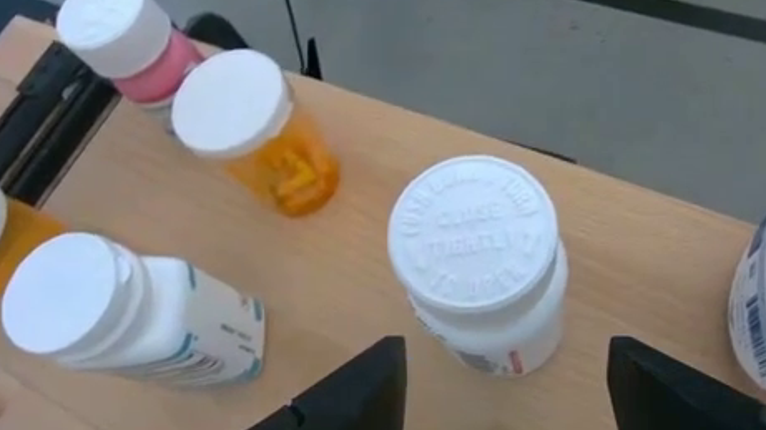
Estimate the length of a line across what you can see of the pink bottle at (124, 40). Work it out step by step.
Real size ≈ 3.9 cm
Edges: (96, 73), (158, 4)
Apparent size = √((158 - 96)² + (73 - 4)²) = 93 px
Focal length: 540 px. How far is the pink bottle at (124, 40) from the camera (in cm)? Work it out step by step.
Depth = focal length · real size / apparent size = 540 · 3.9 / 93 = 22.6 cm
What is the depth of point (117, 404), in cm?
24.0
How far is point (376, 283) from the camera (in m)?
0.241
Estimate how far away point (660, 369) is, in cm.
8.7
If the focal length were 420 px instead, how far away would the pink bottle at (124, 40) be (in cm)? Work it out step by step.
Depth = focal length · real size / apparent size = 420 · 3.9 / 93 = 17.6 cm
